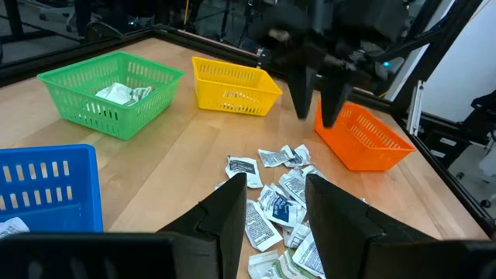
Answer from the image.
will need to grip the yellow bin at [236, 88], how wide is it Around 14.3 cm.
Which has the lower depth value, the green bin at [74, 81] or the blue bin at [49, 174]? The blue bin.
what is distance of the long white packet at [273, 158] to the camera Around 35.9 cm.
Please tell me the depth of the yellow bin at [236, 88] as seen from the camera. Around 40.9 cm.
